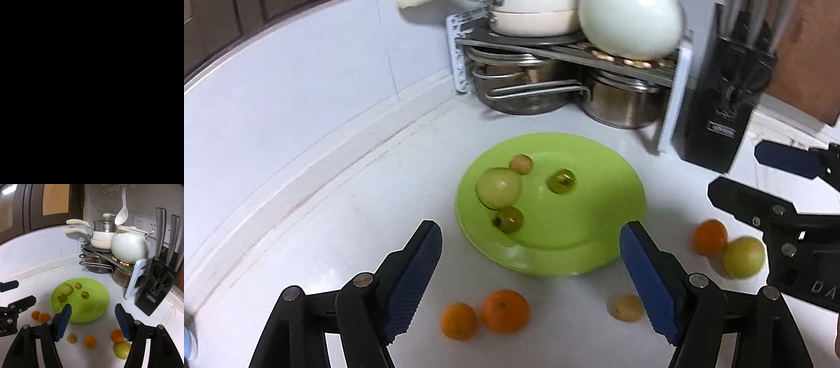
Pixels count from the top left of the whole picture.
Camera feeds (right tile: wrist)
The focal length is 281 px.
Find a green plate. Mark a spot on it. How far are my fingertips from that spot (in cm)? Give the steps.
Where the fingertips would meet: at (530, 223), depth ~ 13.1 cm
Green plate: at (579, 206), depth ~ 31.8 cm
Forward = object depth - fingertip depth = 31.8 - 13.1 = 18.7 cm
Right of the fingertips ~ 5.6 cm
Down from the fingertips ~ 2.9 cm
Straight-line distance = sqrt(forward**2 + right**2 + down**2) = sqrt(18.7**2 + 5.6**2 + 2.9**2) = 19.7 cm
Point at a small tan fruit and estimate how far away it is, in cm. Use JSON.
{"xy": [625, 308], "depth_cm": 20.4}
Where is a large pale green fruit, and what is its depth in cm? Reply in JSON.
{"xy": [499, 187], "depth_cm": 29.3}
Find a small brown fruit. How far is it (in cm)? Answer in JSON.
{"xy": [522, 163], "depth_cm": 35.0}
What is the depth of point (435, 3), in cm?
43.2
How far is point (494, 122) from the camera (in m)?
0.47
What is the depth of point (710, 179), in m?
0.35
